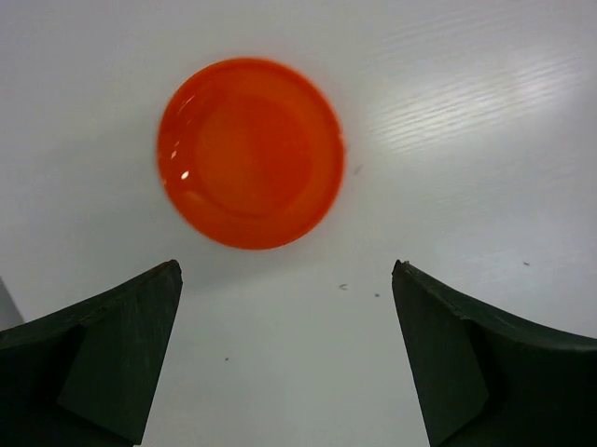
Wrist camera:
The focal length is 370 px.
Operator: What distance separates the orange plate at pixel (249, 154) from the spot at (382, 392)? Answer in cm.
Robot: 26.0 cm
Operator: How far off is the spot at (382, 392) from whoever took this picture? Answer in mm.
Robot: Maybe 356 mm.
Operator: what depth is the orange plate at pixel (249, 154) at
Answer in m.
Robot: 0.300 m.
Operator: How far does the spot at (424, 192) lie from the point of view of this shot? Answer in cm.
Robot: It's 30.2 cm away.
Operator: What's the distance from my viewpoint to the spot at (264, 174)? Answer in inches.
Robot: The depth is 12.0 in.
